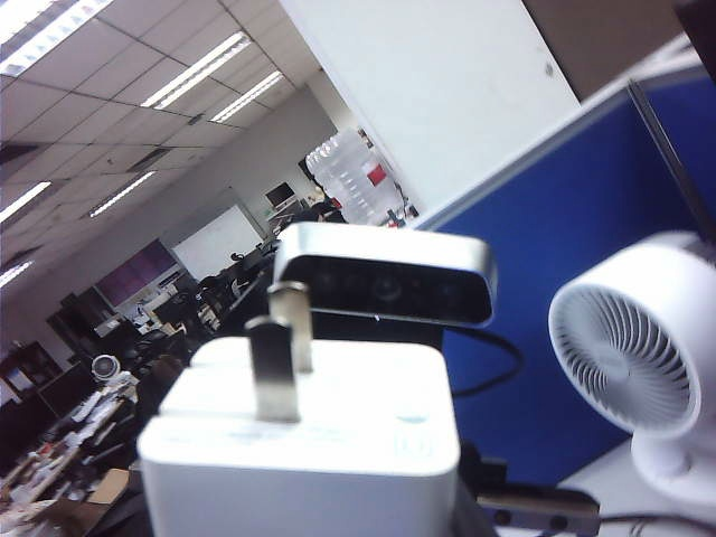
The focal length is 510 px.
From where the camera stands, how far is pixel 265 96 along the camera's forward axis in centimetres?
569.6

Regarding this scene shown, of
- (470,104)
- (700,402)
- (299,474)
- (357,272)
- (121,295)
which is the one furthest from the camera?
(121,295)

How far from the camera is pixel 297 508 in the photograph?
6.7 centimetres

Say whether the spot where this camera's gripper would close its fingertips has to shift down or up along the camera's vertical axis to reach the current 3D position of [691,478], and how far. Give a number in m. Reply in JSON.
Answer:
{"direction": "down", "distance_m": 0.198}

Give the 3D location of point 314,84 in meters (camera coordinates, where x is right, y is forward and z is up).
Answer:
(-0.544, 5.611, 2.008)

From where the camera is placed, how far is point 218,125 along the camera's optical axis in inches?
226.49

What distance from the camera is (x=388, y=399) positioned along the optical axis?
79mm

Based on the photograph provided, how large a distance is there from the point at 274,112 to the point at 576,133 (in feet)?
17.82

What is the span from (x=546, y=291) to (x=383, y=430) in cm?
63.9

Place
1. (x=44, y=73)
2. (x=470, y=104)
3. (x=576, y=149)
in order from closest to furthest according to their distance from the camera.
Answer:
(x=576, y=149) < (x=470, y=104) < (x=44, y=73)

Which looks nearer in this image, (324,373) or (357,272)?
(324,373)

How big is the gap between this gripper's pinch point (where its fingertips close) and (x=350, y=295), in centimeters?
8.4

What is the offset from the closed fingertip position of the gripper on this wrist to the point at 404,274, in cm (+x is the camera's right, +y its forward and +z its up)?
(2.2, 7.3, 3.5)

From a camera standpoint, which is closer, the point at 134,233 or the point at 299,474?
the point at 299,474

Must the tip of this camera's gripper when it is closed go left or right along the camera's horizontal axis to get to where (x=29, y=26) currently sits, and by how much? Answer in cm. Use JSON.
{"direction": "left", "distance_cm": 185.3}

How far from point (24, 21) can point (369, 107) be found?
6.444 ft

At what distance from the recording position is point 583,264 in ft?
2.19

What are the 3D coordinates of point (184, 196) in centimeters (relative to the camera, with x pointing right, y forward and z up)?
(-205.0, 580.0, 80.3)

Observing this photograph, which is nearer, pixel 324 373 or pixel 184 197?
pixel 324 373

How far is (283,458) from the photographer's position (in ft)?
0.22

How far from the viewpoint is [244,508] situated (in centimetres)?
6.8

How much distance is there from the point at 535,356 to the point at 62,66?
379.6cm

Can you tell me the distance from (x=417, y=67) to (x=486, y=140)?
0.48 m

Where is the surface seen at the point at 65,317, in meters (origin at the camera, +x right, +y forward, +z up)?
(-3.161, 5.410, -0.532)

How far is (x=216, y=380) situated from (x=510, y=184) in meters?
0.60

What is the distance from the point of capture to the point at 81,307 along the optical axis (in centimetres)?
547.1

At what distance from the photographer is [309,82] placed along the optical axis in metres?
5.63
